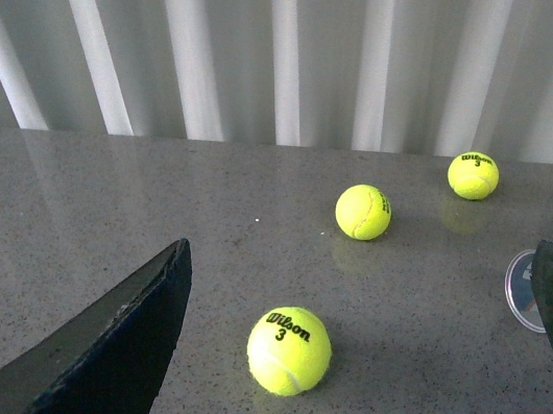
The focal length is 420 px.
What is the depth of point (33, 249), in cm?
47.2
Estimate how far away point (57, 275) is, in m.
0.440
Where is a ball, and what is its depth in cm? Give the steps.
Position in the image: (289, 348)
Edges: (247, 351), (331, 351)
Apparent size = 331 − 247 = 84 px
Physical size ≈ 6.7 cm
Depth = focal length × physical size ÷ apparent size = 420 × 6.7 ÷ 84 = 33.5 cm
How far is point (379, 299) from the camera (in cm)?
43.1
